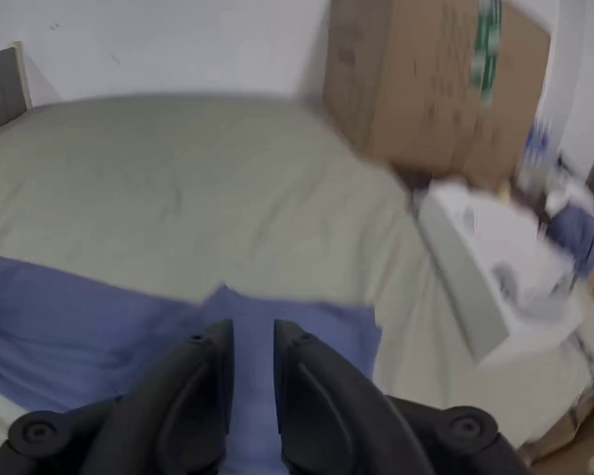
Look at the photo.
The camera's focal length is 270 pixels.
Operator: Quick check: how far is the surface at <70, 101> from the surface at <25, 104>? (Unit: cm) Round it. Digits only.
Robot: 32
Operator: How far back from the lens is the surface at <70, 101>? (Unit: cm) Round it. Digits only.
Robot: 86
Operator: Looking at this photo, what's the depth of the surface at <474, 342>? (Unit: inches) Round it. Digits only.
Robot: 11
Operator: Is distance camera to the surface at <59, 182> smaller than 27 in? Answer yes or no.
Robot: Yes
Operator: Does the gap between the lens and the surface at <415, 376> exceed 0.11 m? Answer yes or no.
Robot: Yes
